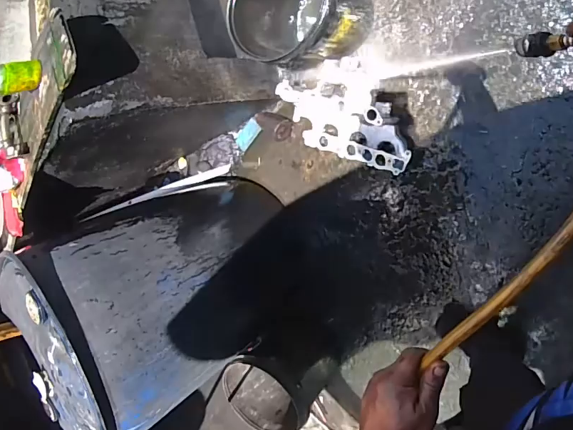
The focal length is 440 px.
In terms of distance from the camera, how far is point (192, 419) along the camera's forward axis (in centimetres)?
170.6

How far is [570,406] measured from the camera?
402 millimetres

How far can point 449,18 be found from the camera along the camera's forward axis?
1.12 metres

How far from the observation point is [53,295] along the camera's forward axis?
33.80 inches

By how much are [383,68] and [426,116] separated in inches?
7.50

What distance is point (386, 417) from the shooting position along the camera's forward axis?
1.350 ft

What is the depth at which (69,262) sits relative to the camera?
92.4 centimetres

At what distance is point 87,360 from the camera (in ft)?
2.74

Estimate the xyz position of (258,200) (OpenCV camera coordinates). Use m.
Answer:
(-0.102, -0.051, 1.580)

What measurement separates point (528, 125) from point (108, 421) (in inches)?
50.34

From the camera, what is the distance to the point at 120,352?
0.90m

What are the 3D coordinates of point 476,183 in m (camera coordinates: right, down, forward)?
(0.525, -0.096, 1.147)

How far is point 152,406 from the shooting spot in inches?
39.03

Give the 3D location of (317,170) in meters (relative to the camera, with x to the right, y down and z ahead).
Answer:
(0.100, -0.147, 1.466)

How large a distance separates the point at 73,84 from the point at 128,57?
19.2 cm
